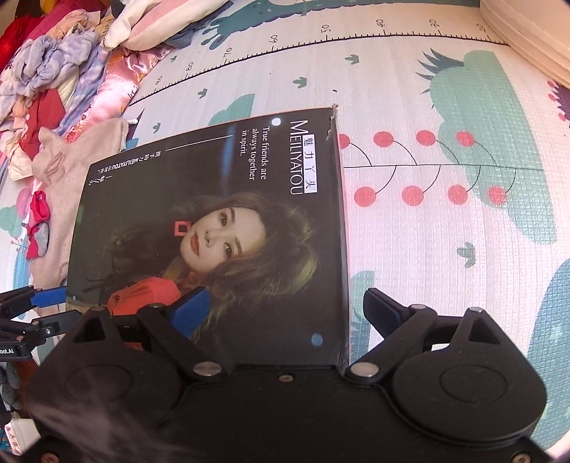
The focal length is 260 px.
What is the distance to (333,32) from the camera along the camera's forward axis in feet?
1.206

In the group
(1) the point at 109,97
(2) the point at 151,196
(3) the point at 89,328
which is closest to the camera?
(3) the point at 89,328

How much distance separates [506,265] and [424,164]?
0.145m

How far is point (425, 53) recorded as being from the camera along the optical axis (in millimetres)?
297

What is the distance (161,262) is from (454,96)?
0.379m

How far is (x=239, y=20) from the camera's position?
1.592 feet

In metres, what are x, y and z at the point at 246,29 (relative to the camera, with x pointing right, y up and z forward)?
(-0.087, 0.440, 0.457)

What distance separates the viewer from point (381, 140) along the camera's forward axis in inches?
11.31

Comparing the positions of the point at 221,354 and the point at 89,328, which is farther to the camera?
the point at 221,354

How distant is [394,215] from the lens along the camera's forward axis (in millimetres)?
261

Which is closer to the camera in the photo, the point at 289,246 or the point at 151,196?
the point at 289,246

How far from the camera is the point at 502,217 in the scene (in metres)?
0.216

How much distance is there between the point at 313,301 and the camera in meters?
0.128

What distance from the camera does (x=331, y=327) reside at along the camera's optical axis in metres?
0.121

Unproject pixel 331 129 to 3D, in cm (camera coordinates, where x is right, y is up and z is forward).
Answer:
(2.8, 6.1, 15.3)

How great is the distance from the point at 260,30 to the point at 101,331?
581 mm

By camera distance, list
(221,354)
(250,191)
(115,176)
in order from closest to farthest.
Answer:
(221,354)
(250,191)
(115,176)

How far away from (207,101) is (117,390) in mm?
469

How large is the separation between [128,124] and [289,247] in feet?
1.811

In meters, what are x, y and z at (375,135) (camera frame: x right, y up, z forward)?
(0.107, 0.113, 0.291)

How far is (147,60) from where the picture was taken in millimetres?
550

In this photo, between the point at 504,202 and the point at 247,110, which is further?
the point at 247,110

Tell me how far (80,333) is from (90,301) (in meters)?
0.151
